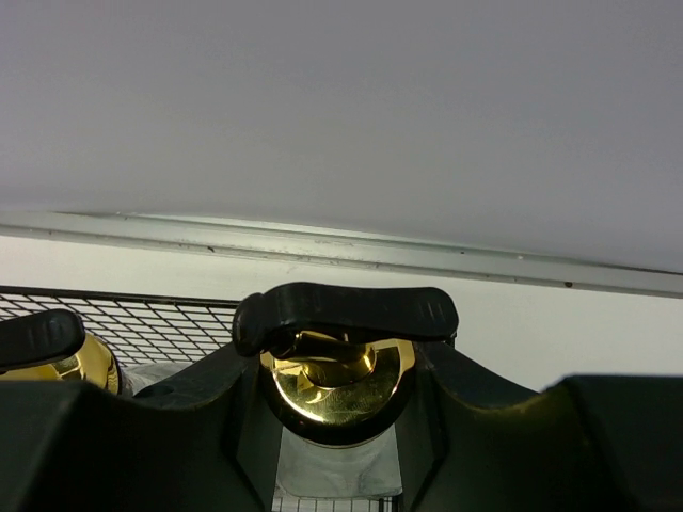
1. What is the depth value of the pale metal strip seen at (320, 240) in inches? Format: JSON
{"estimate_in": 17.8}
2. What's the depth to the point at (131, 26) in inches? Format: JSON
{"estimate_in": 10.0}
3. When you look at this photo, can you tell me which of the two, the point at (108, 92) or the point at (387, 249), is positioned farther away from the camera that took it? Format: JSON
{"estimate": "point at (387, 249)"}
